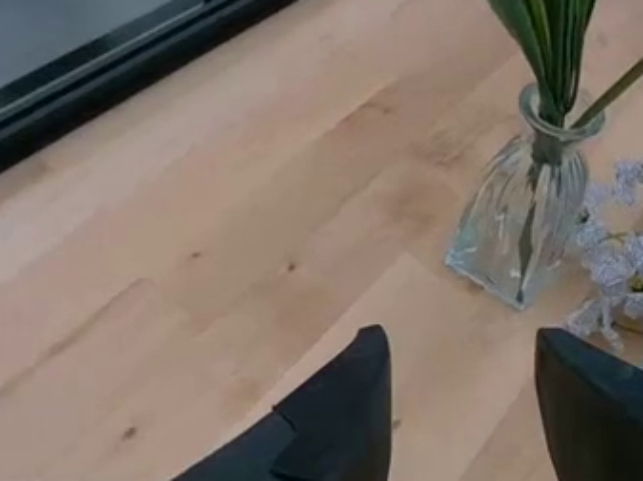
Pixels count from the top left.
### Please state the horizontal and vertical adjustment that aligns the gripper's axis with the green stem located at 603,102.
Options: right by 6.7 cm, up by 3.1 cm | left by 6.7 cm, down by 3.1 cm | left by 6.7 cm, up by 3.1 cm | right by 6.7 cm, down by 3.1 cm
right by 6.7 cm, up by 3.1 cm

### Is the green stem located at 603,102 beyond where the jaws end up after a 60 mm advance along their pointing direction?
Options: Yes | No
Yes

